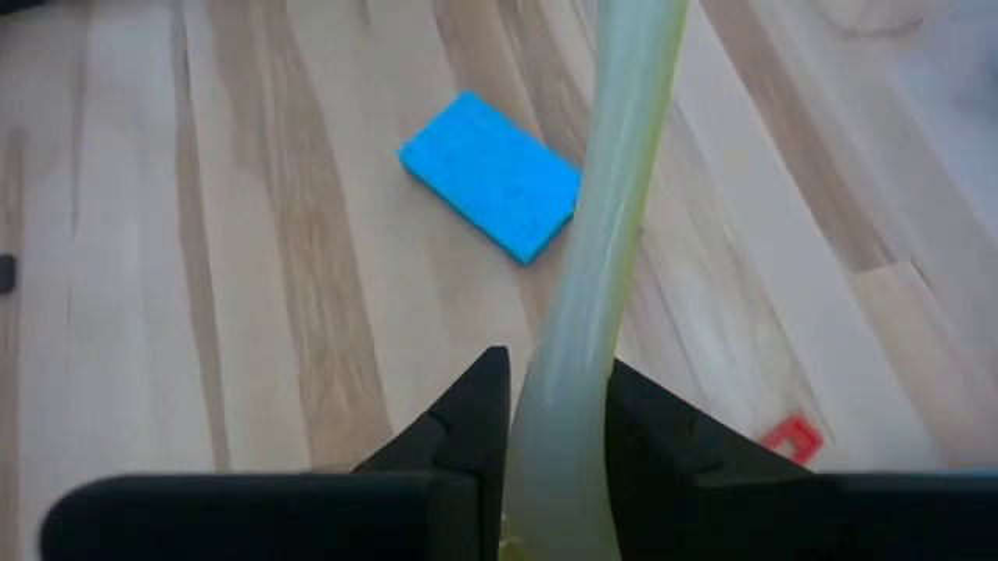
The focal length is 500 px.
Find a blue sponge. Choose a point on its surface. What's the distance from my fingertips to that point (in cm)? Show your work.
Where the fingertips would meet: at (547, 367), depth ≈ 10.9 cm
Blue sponge: at (504, 179), depth ≈ 29.9 cm
Forward = object depth - fingertip depth = 29.9 - 10.9 = 19.0 cm
Right of the fingertips ≈ -0.7 cm
Down from the fingertips ≈ -7.9 cm
Straight-line distance = √(forward² + right² + down²) = √(19.0² + (-0.7)² + (-7.9)²) = 20.6 cm
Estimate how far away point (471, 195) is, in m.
0.299
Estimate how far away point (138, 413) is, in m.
0.298
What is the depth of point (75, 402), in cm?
30.5
